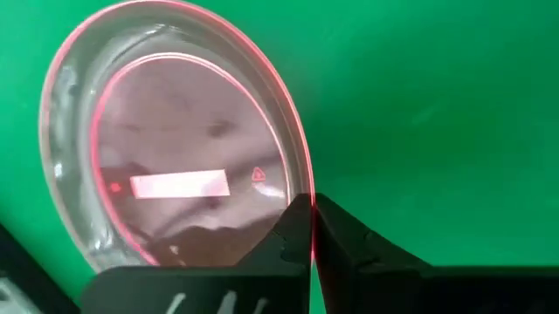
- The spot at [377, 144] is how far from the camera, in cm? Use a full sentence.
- From where the picture was taken, the spot at [377, 144] is about 11.4cm away.
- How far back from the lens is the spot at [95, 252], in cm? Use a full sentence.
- The photo places the spot at [95, 252] at a depth of 16.7cm.
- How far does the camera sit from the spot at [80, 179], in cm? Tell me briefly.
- The spot at [80, 179] appears at a camera distance of 15.5cm.
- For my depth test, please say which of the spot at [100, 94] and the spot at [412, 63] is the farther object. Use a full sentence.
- Of the spot at [100, 94] and the spot at [412, 63], the one sitting further away is the spot at [100, 94].
